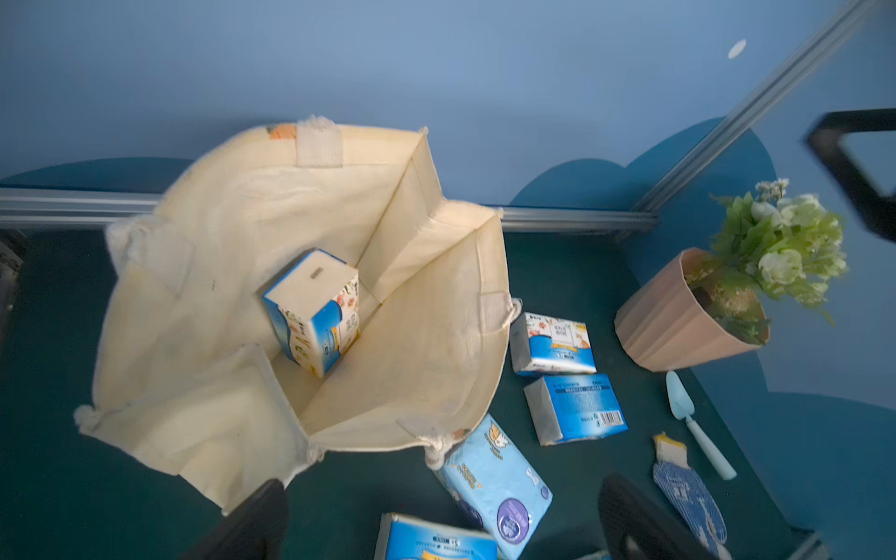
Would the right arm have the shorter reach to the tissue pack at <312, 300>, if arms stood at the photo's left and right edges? no
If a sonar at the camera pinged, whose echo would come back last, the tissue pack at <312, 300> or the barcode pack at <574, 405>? the barcode pack
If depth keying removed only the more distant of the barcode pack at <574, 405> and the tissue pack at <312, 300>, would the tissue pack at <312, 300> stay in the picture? yes
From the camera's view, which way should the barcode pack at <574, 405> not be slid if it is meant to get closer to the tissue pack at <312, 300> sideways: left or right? right
